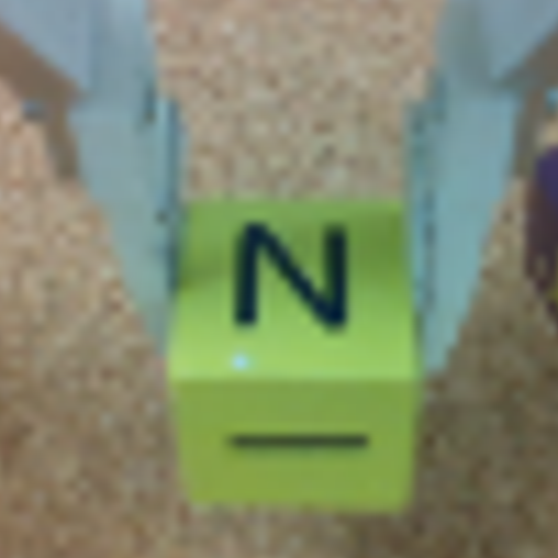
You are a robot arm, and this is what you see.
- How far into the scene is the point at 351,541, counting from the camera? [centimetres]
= 22.9
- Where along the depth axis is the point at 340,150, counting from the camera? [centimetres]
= 29.0
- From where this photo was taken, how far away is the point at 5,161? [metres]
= 0.306
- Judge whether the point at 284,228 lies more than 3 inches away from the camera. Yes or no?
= Yes
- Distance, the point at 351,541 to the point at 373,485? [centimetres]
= 3.5
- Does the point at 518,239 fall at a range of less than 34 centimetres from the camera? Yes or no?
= Yes
